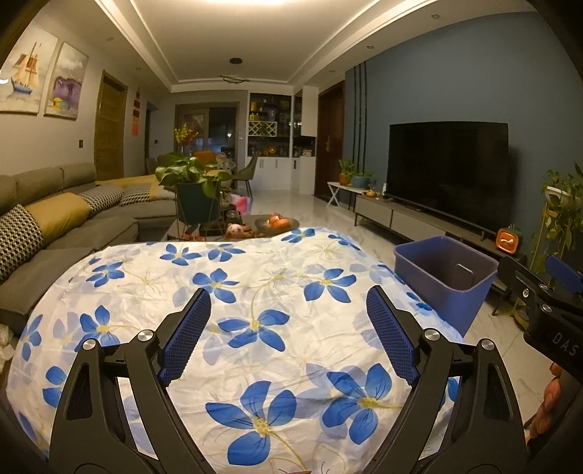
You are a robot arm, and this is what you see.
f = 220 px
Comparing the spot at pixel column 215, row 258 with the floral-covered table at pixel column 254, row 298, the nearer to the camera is the floral-covered table at pixel column 254, row 298.
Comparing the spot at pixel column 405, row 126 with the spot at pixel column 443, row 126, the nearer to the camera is the spot at pixel column 443, row 126.
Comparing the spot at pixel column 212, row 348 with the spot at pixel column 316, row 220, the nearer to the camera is the spot at pixel column 212, row 348.
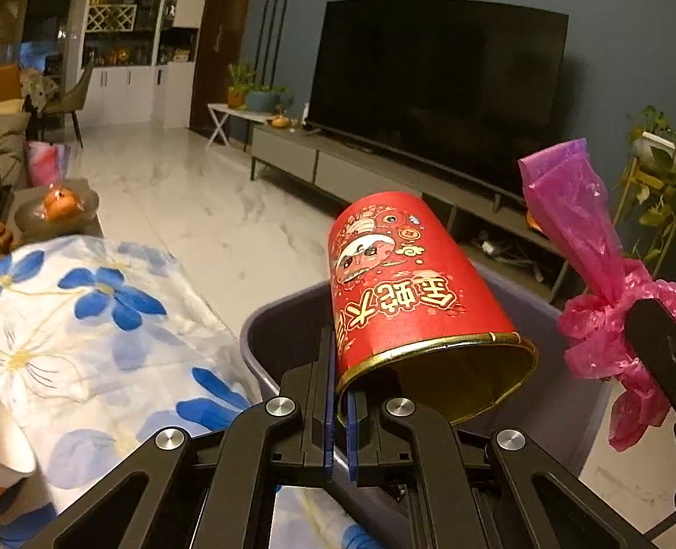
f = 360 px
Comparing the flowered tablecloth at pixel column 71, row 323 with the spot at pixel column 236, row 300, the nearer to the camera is the flowered tablecloth at pixel column 71, row 323.
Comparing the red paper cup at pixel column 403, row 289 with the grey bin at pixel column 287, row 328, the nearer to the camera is the red paper cup.
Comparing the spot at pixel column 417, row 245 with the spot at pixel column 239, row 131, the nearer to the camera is the spot at pixel column 417, row 245.
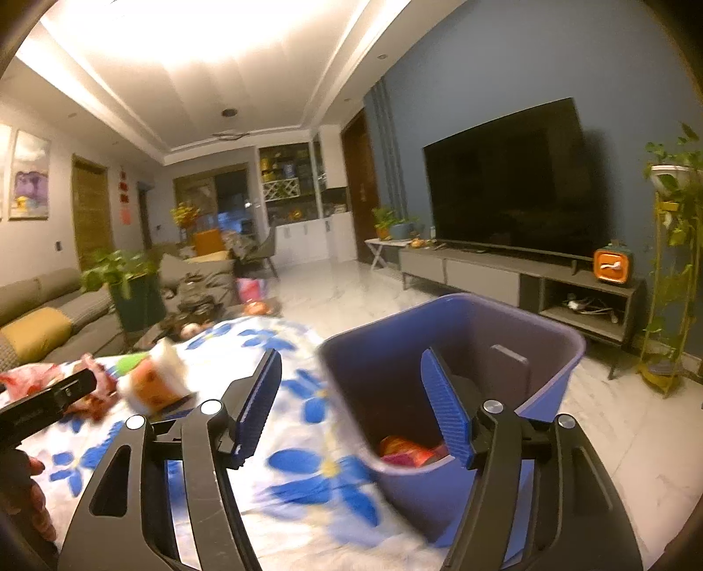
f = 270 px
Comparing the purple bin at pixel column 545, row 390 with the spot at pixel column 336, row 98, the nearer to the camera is the purple bin at pixel column 545, row 390.
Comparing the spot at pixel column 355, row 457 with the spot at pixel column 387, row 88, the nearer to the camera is the spot at pixel column 355, row 457.
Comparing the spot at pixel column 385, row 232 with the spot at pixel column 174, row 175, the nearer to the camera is the spot at pixel column 385, row 232.
